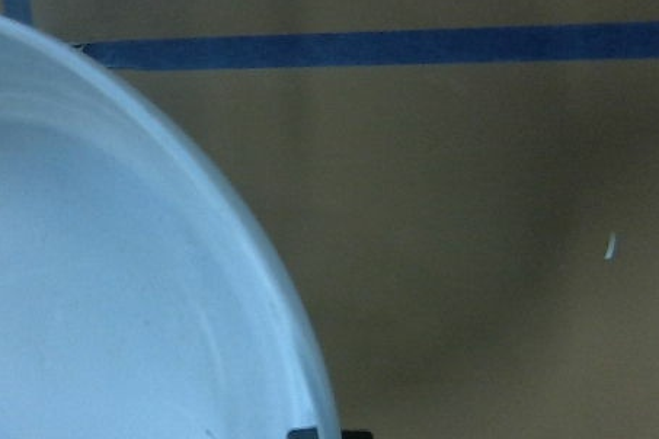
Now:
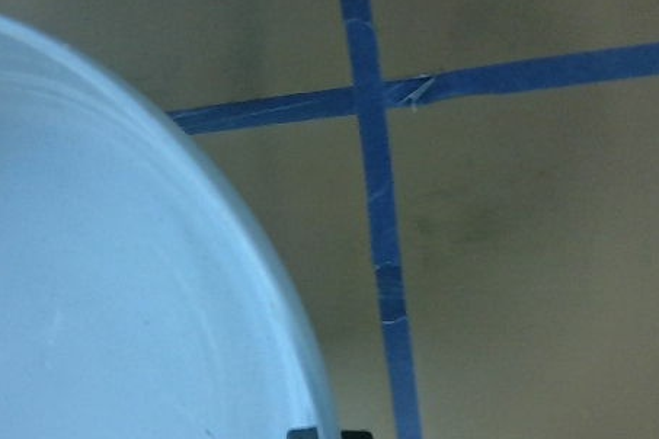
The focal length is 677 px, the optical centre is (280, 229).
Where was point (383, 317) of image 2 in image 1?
hidden
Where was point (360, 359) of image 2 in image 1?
hidden
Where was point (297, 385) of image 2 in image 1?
moved
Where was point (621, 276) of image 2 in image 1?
hidden
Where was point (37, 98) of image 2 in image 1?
moved
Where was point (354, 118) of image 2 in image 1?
hidden
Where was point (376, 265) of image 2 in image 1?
hidden
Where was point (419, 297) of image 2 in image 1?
hidden
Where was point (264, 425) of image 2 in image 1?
moved
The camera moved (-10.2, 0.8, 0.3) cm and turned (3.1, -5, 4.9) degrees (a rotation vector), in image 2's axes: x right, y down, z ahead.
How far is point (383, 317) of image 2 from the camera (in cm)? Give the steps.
In image 1: hidden, so can't triangulate
Depth ≈ 25.5 cm
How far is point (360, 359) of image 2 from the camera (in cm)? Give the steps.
In image 1: hidden, so can't triangulate
Depth ≈ 26.3 cm
